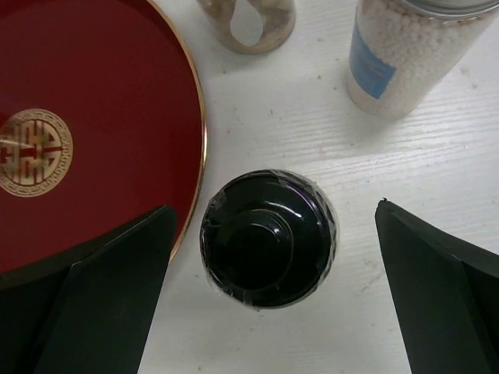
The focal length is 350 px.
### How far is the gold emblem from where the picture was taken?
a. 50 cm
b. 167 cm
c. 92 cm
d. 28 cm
d

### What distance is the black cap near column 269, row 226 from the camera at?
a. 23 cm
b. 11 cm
b

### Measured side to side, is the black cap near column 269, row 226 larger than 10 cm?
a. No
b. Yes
a

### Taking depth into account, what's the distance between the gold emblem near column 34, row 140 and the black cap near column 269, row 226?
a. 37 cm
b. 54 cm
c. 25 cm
c

